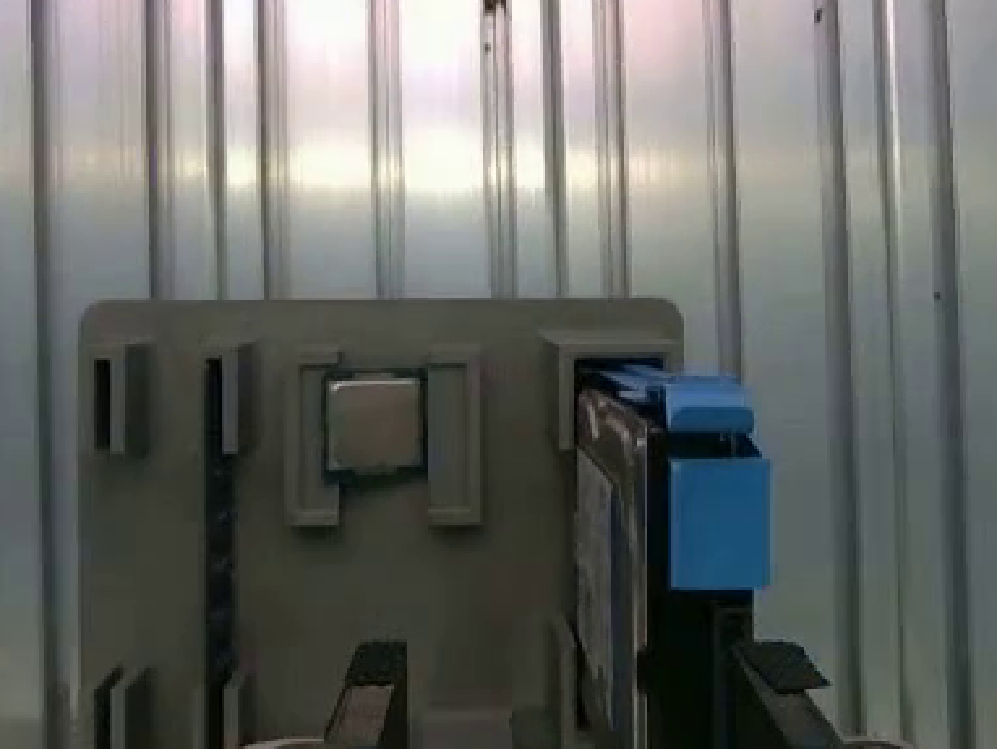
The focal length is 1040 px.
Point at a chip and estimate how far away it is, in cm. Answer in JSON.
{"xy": [377, 424], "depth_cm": 34.7}
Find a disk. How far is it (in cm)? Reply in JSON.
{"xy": [625, 533], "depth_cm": 23.0}
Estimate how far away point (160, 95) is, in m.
0.367
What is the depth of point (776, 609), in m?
0.368
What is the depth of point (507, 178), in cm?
37.1
